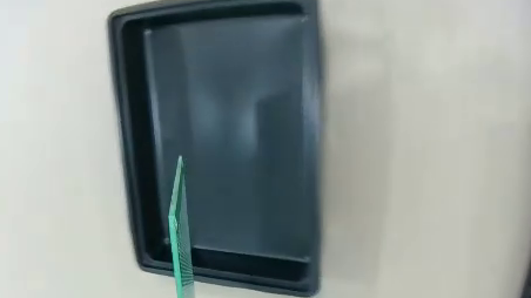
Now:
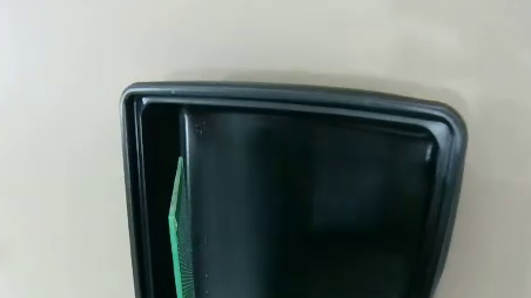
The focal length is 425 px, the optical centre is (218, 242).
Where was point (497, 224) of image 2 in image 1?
[356, 62]
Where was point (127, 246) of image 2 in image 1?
[103, 146]
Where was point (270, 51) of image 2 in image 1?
out of view
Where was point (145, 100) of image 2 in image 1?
[124, 19]
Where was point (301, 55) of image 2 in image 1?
out of view
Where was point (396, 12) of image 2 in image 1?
out of view
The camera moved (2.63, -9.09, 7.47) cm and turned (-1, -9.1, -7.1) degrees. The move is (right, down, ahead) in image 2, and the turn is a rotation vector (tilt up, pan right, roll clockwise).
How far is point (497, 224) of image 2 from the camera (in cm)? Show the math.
Match in image 1: (356, 62)
Lens distortion: too large to triangulate
Depth by eye ≈ 13.3 cm
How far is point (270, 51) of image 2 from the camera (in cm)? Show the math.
Match in image 1: out of view, so can't triangulate
Depth by eye ≈ 16.1 cm
